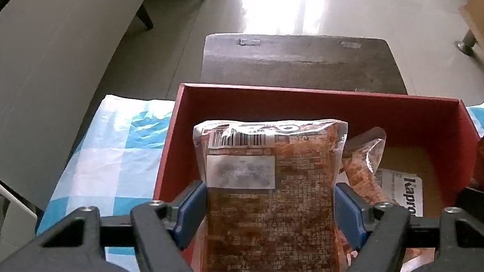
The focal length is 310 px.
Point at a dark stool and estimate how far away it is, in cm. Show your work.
Position in the image: (300, 63)
Endpoints: (202, 56), (398, 67)
Apparent size = sqrt((398 - 202)^2 + (67 - 56)^2) = 196 px
Real size ≈ 26.9 cm
Depth = focal length * real size / apparent size = 310 * 26.9 / 196 = 42.5 cm
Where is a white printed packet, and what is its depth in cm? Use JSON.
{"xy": [403, 189], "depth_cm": 26.4}
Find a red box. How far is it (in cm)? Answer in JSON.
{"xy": [317, 101], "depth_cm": 27.4}
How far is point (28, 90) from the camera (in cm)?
33.3
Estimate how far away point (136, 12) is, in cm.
71.6
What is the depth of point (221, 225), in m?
0.142
